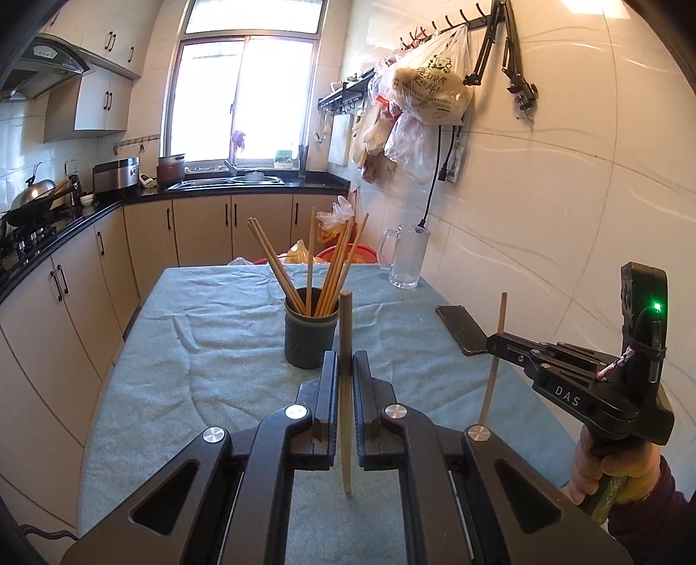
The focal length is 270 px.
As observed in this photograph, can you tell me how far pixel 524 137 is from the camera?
45.7cm

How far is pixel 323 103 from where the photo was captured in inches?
62.12

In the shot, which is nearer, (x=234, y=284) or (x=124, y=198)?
(x=234, y=284)

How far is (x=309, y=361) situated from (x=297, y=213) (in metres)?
1.319

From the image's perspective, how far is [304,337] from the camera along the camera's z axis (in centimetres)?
36.4

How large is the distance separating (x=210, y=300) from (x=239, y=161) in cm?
173.1

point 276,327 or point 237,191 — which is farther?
point 237,191

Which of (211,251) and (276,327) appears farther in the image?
(211,251)

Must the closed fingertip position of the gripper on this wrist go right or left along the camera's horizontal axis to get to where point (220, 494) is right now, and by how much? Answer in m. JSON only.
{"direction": "left", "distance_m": 0.032}

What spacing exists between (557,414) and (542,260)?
1.159 feet

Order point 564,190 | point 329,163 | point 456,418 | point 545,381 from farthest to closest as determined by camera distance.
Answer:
point 329,163 > point 564,190 > point 456,418 > point 545,381

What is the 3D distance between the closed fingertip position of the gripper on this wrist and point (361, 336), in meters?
0.362

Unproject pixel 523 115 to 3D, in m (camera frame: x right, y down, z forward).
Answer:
(0.428, -0.422, 0.438)

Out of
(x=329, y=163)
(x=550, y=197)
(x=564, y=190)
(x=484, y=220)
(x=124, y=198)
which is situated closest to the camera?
(x=564, y=190)

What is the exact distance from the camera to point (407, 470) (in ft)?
0.182

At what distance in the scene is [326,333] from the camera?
1.218 feet

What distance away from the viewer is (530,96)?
1.267ft

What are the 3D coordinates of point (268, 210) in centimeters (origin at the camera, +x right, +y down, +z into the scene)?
(-45.8, -47.0, 148.6)

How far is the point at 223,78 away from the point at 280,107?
558 millimetres

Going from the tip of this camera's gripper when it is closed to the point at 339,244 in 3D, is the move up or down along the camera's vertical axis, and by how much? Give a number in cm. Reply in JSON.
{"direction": "up", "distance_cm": 10.6}

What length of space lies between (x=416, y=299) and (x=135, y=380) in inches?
23.88

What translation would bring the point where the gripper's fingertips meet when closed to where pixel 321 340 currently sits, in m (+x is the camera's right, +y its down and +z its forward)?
(-0.035, 0.037, 0.243)

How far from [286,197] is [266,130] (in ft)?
2.630

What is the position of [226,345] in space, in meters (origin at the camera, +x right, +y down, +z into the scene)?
(-0.198, 0.092, 0.406)

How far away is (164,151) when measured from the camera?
4.980ft

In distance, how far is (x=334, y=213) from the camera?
4.643 ft

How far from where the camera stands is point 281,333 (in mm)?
459
